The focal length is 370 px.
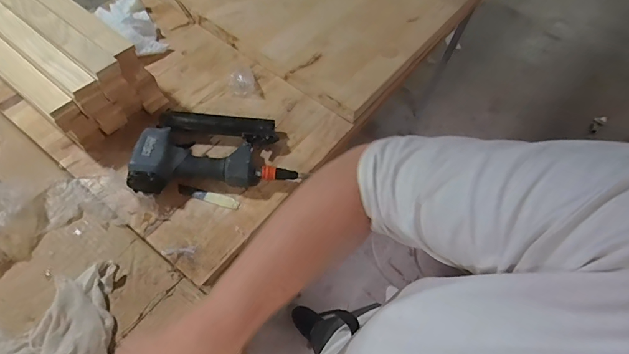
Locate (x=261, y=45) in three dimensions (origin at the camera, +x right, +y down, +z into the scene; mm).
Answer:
(-117, -292, 827)

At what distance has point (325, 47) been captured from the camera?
841mm

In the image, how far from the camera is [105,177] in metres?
0.644

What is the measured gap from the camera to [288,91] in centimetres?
79.6

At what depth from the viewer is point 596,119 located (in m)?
2.231

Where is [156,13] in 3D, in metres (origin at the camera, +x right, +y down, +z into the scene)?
(-0.380, -0.393, 0.895)

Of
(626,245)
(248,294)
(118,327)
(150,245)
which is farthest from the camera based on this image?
(150,245)

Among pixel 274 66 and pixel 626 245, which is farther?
pixel 274 66

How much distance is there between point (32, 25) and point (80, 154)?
22.6 cm

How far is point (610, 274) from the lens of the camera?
17.0 cm

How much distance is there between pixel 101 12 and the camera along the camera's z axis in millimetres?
869

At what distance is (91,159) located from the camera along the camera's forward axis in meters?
0.662

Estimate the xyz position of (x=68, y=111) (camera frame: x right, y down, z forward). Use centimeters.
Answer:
(-39.5, -10.4, 59.7)

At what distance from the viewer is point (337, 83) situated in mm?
784

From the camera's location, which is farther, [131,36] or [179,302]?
[131,36]

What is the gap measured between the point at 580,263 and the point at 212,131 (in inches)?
24.22

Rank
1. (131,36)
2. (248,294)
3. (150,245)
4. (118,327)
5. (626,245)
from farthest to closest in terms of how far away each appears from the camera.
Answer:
1. (131,36)
2. (150,245)
3. (118,327)
4. (248,294)
5. (626,245)

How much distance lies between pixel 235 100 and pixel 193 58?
15.7cm

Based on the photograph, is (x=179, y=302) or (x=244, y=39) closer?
(x=179, y=302)

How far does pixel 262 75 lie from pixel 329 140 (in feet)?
0.703

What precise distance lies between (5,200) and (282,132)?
47.4cm

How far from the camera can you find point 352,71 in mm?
772

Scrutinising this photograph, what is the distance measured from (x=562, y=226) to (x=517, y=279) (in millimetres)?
36
